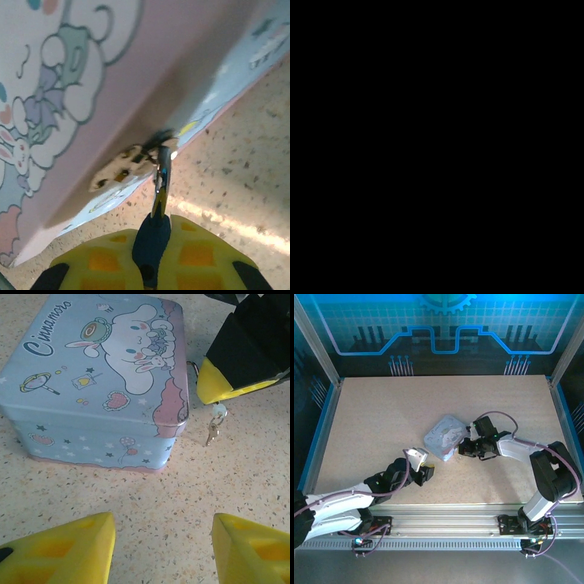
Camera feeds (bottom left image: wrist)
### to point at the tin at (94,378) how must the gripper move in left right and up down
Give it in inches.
2.0 inches left, 1.4 inches up.

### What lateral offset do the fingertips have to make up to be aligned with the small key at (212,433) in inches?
1.9 inches right.

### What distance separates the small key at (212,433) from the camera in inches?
About 9.5 inches.

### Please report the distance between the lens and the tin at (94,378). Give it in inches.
About 6.6 inches.

